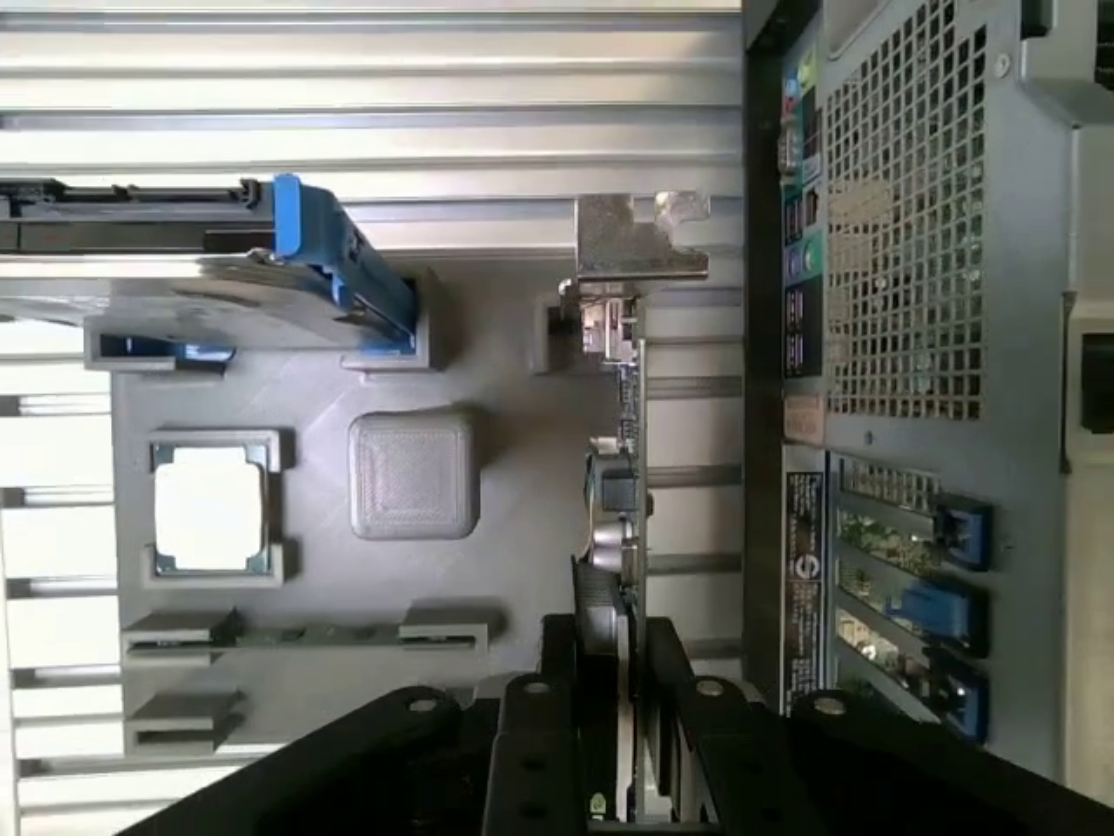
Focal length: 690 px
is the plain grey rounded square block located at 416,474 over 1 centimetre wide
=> yep
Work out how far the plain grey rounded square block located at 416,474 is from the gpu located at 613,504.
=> Approximately 4.5 centimetres.
